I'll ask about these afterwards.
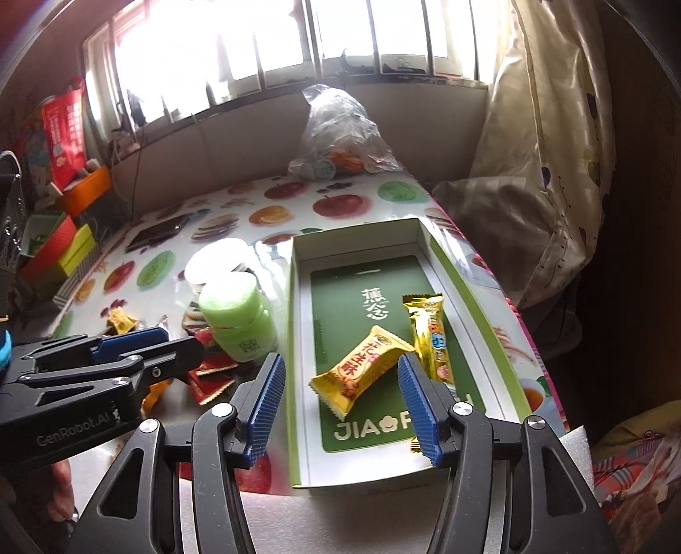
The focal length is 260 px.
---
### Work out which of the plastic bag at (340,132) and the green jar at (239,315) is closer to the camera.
That would be the green jar.

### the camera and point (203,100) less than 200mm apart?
No.

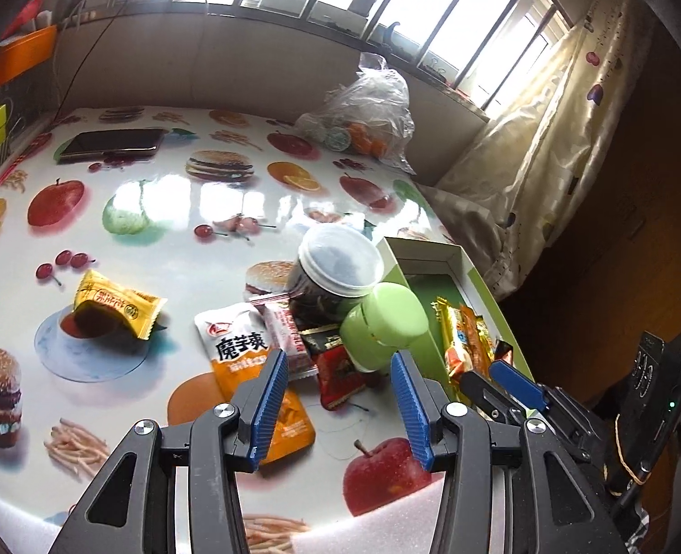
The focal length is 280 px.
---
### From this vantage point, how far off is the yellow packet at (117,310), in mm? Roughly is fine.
It's 149mm away.

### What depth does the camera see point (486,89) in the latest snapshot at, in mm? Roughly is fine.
Roughly 611mm from the viewpoint.

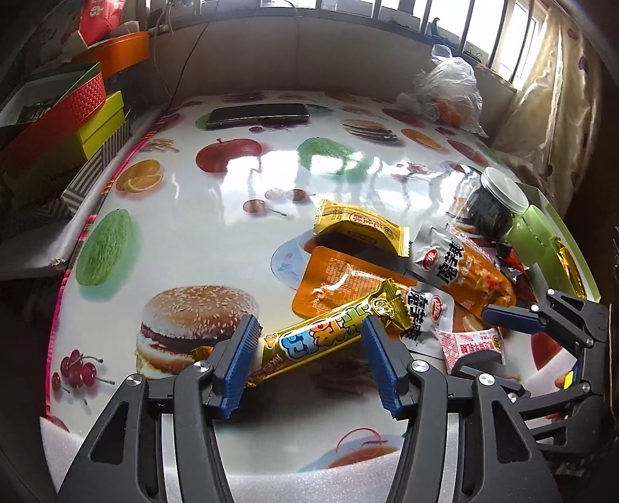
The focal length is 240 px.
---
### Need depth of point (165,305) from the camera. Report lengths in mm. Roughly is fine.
It's about 147mm away.

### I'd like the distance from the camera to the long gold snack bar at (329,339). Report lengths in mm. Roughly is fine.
Somewhere near 126mm.

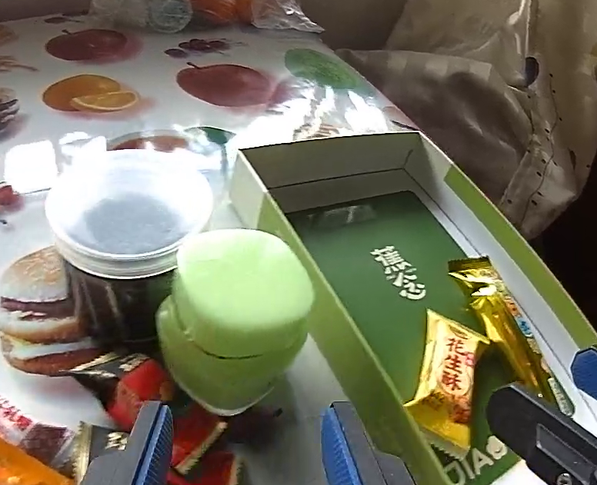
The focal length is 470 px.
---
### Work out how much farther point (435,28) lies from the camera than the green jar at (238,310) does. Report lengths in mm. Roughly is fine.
Looks like 532mm.

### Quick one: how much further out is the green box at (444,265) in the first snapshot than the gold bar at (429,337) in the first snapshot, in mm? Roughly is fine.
57mm more distance.

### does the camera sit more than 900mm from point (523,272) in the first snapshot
No.

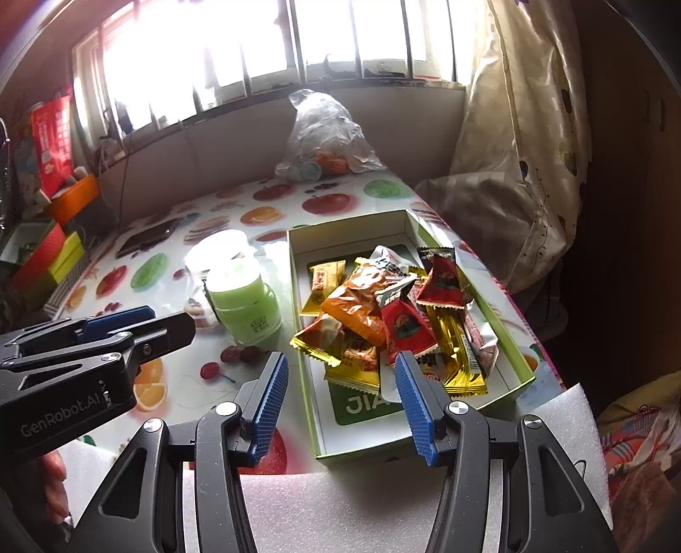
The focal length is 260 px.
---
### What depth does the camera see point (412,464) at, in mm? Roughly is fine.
It's about 135mm away.

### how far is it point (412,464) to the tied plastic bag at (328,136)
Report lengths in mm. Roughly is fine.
About 522mm.

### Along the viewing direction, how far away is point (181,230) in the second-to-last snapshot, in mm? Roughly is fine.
Somewhere near 179mm.

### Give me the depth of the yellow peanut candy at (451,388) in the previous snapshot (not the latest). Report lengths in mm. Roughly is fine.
About 204mm.

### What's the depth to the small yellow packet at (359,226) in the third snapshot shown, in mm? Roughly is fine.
The depth is 181mm.

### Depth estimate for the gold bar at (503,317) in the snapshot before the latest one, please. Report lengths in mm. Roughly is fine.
The camera is 243mm from the gold bar at (503,317) in the snapshot before the latest one.

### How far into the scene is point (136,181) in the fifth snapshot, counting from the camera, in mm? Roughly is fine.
That's 532mm.

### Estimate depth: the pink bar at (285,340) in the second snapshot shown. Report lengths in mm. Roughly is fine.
About 197mm.

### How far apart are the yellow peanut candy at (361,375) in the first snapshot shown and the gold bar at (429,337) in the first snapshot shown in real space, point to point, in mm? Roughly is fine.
~56mm

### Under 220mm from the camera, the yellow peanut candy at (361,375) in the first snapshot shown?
Yes.

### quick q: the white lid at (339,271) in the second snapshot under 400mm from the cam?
Yes.

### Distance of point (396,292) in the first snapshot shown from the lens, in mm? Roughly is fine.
I'd estimate 251mm.

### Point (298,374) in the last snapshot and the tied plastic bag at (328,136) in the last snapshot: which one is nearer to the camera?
The nearer one is point (298,374) in the last snapshot.

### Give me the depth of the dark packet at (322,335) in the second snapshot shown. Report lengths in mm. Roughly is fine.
The camera is 217mm from the dark packet at (322,335) in the second snapshot shown.

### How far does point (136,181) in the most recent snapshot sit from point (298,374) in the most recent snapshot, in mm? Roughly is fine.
About 740mm.

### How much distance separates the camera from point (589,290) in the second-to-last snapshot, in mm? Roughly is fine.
856mm.

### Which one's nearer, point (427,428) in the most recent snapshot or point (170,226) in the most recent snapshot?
Point (427,428) in the most recent snapshot, I think.

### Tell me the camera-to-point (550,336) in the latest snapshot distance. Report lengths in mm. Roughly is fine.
Roughly 548mm.

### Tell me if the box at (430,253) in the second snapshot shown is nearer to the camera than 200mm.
No.

